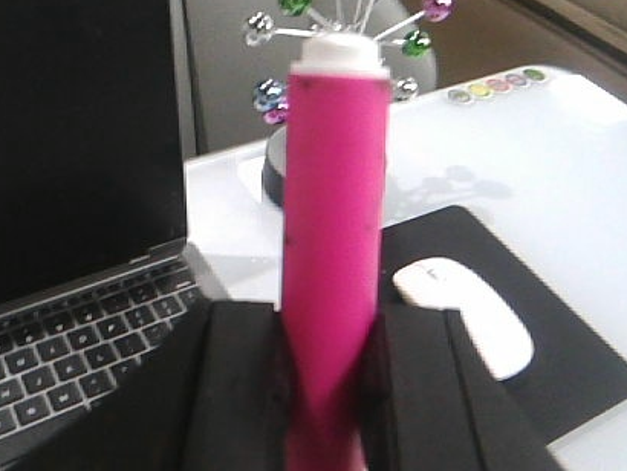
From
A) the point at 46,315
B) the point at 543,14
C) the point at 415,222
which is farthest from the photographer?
the point at 543,14

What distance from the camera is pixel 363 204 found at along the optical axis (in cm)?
10.2

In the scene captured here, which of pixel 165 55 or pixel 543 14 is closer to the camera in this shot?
pixel 165 55

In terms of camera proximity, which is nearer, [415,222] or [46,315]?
[46,315]

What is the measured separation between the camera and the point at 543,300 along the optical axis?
0.57m

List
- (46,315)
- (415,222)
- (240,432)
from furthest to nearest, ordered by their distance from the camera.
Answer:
(415,222), (46,315), (240,432)

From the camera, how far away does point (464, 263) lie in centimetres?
59.0

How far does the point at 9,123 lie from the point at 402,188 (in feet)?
1.09

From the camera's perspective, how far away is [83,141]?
47.7 cm

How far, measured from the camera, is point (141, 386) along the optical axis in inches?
3.54

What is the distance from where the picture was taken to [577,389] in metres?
0.51

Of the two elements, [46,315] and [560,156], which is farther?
[560,156]

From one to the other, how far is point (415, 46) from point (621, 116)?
0.30 metres

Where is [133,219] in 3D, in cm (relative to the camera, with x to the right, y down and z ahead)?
(-12.6, -1.1, 52.8)

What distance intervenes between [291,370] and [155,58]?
401 mm

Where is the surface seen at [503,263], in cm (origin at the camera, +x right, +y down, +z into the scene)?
(15.1, 2.2, 59.6)

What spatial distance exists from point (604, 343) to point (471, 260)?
0.372ft

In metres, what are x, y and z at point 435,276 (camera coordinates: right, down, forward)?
(0.089, 0.029, 0.548)

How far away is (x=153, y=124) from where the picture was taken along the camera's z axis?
49.9cm

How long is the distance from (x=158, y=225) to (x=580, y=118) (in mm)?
466

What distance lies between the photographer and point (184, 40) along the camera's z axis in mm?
799

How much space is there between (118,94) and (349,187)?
1.324ft

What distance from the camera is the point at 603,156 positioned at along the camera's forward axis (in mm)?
726
